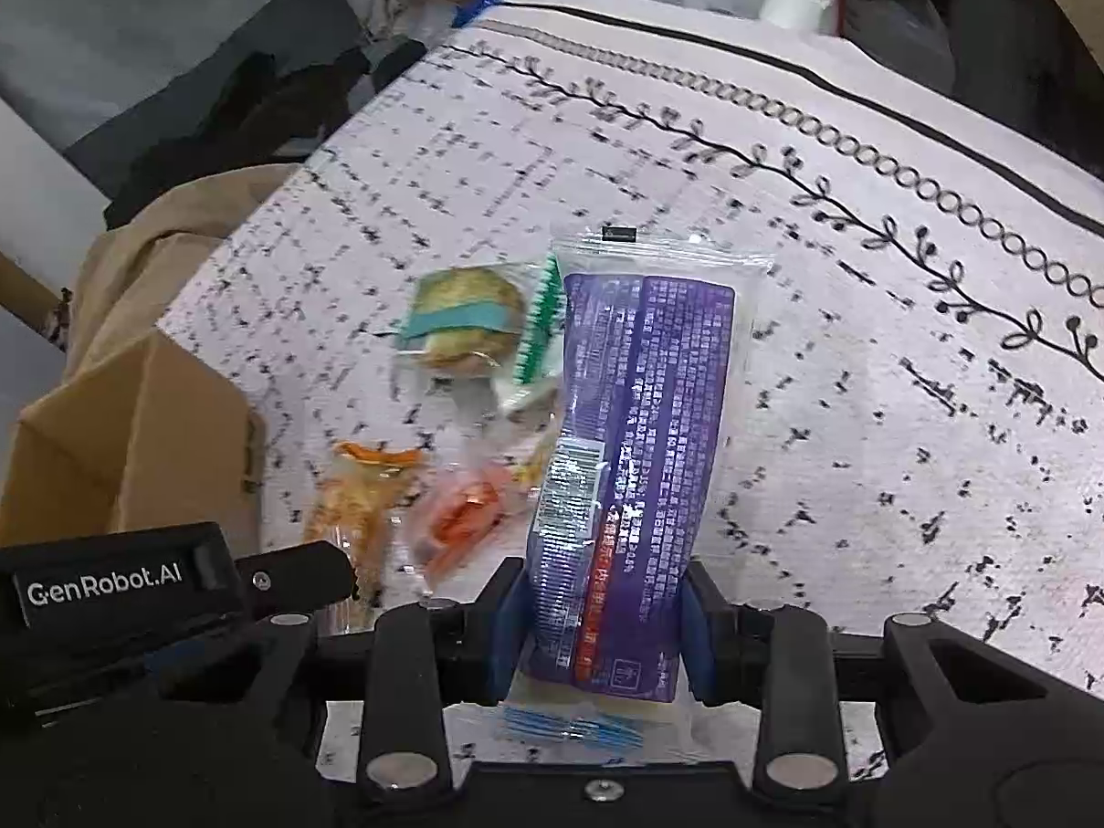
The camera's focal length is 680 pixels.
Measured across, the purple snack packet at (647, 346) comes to 3.3 centimeters.
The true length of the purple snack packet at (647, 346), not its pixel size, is 8.9 centimeters.
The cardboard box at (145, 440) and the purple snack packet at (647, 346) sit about 25.3 centimeters from each other.
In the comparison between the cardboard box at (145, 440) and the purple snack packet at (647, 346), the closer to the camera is the purple snack packet.
